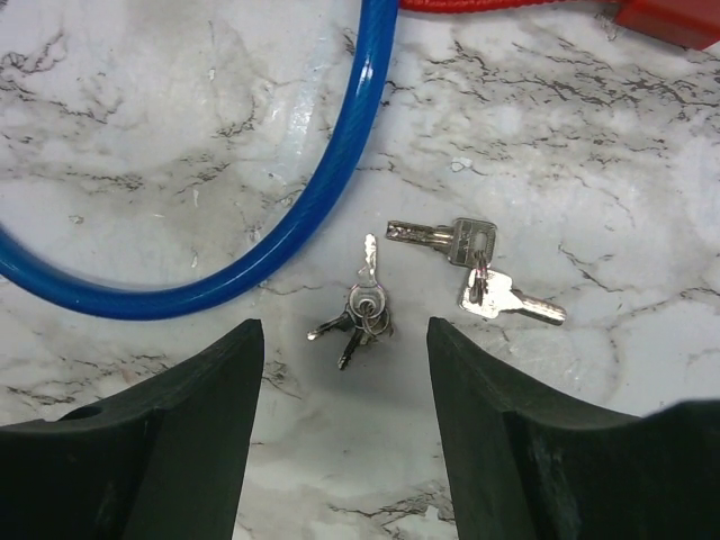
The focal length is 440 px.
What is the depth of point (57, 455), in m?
0.048
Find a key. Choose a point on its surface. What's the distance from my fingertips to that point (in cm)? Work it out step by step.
Where the fingertips would meet: at (344, 331), depth ≈ 14.9 cm
Key: at (501, 297), depth ≈ 17.1 cm
Ahead = object depth − fingertip depth = 17.1 − 14.9 = 2.2 cm
Right of the fingertips ≈ 6.0 cm
Down from the fingertips ≈ -1.0 cm
Straight-line distance = √(ahead² + right² + down²) = √(2.2² + 6.0² + (-1.0)²) = 6.5 cm
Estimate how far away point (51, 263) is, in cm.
18.1
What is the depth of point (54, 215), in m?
0.178
